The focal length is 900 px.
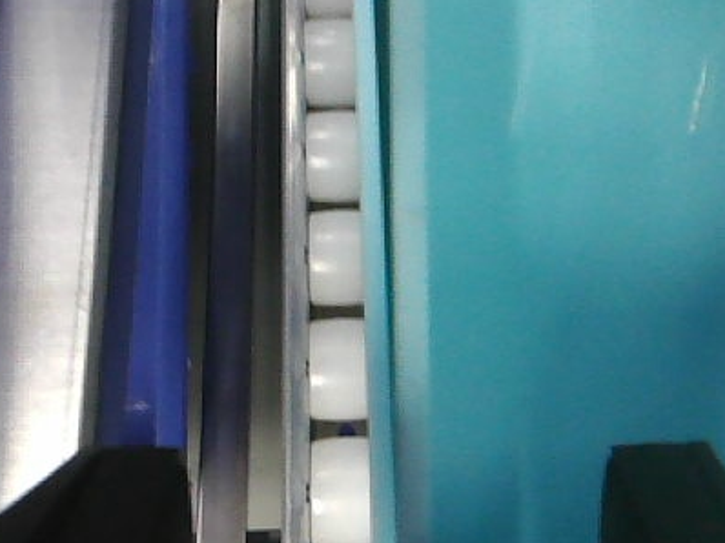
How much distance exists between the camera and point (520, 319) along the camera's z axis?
8.97 inches

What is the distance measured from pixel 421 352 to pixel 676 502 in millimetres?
62

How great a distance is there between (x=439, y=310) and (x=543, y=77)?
6.6 cm

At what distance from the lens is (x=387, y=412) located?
15.2 centimetres

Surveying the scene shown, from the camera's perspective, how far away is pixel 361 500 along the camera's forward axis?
236mm

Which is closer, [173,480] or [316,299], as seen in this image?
[173,480]

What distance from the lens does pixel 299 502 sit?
0.24 m

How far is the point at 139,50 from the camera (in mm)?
279

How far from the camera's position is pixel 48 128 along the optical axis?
258 mm

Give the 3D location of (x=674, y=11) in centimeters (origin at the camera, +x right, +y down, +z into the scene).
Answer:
(7.9, -6.6, 22.4)

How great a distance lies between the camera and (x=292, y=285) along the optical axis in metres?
0.25

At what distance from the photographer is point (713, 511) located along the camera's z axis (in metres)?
0.09

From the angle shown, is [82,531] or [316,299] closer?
[82,531]

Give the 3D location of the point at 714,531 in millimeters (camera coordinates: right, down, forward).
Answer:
(35, 26, 89)

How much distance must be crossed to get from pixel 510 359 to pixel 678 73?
8.4cm

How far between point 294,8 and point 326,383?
113 mm

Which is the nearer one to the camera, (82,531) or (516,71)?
(82,531)
